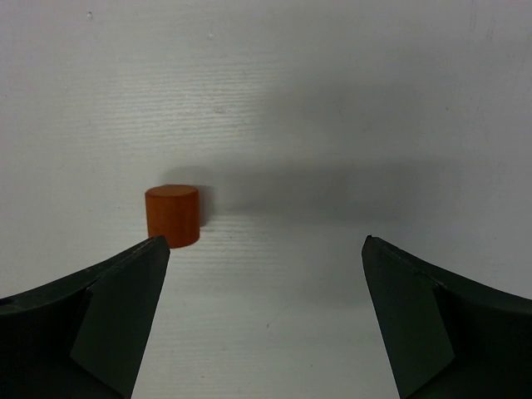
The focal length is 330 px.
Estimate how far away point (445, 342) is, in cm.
7.9
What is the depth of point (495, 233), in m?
0.197
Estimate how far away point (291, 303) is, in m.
0.213
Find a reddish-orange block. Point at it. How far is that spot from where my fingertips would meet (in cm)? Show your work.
Where the fingertips would meet: pixel (263, 244), depth ~ 14.9 cm
Reddish-orange block: pixel (172, 204), depth ~ 17.0 cm
Ahead = object depth - fingertip depth = 17.0 - 14.9 = 2.1 cm
Right of the fingertips ~ -4.7 cm
Down from the fingertips ~ -1.8 cm
Distance = sqrt(ahead**2 + right**2 + down**2) = sqrt(2.1**2 + (-4.7)**2 + (-1.8)**2) = 5.5 cm
